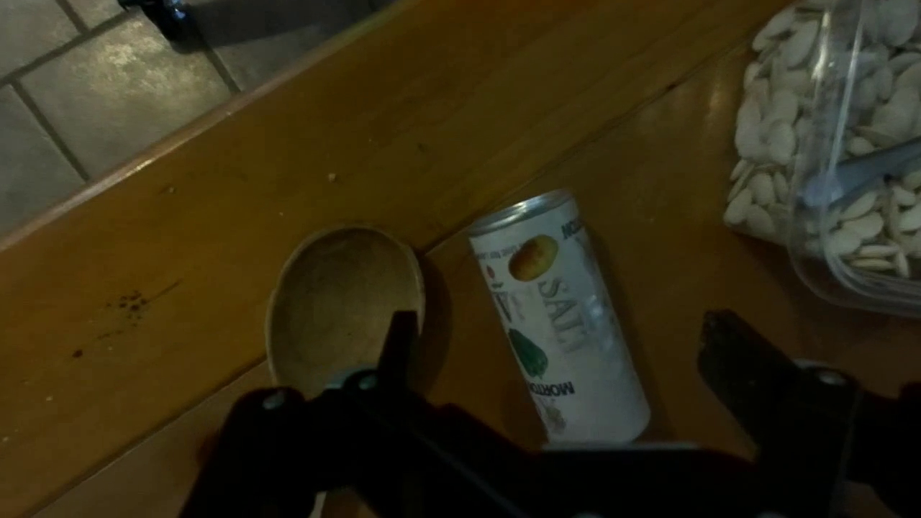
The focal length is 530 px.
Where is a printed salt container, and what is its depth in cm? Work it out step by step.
Location: (568, 317)
Endpoints: (510, 347), (613, 307)
Size in pixels = sqrt((613 - 510)**2 + (347 - 307)**2) = 110 px
Physical size ~ 3.8 cm
Distance from the camera = focal length * physical size / size in pixels = 530 * 3.8 / 110 = 18.3 cm
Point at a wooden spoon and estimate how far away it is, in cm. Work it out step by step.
Location: (337, 301)
Endpoints: (265, 342), (418, 262)
Size in pixels = sqrt((418 - 265)**2 + (342 - 262)**2) = 173 px
Physical size ~ 6.0 cm
Distance from the camera = focal length * physical size / size in pixels = 530 * 6.0 / 173 = 18.4 cm
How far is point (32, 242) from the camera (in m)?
0.176
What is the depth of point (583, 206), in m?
0.213
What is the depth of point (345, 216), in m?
0.196
